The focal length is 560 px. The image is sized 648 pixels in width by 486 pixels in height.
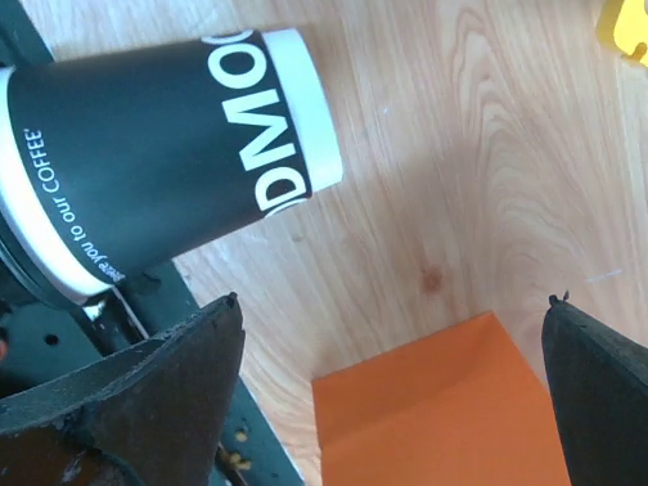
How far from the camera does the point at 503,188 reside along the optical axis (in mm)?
277

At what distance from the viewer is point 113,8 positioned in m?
0.230

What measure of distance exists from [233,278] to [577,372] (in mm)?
195

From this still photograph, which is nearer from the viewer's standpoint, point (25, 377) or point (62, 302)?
point (62, 302)

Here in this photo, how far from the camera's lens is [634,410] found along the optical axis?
8.8 centimetres

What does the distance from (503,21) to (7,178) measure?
0.667 ft

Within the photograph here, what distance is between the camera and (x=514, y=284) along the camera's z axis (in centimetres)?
30.2

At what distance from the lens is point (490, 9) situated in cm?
24.1

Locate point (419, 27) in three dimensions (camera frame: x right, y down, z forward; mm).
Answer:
(43, -95, 242)

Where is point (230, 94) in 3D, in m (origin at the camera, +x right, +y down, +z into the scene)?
(-0.029, -0.048, 0.185)

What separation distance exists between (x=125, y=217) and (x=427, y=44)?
5.82 inches

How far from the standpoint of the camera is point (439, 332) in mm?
309

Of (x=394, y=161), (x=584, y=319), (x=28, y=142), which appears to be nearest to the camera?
(x=584, y=319)

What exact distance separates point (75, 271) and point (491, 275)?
203 mm

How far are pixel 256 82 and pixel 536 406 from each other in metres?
0.178

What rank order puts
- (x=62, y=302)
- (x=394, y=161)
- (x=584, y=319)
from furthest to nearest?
(x=394, y=161), (x=62, y=302), (x=584, y=319)

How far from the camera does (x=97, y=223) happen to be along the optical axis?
185 mm

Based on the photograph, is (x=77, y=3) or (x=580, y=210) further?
(x=580, y=210)

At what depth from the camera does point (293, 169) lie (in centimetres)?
19.6

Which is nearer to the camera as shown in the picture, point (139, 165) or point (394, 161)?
point (139, 165)

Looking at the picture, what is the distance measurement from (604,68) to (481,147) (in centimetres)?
7.1

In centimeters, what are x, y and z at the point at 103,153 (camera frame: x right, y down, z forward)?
(-6.6, -2.7, 17.9)

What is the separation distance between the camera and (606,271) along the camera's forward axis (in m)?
0.305
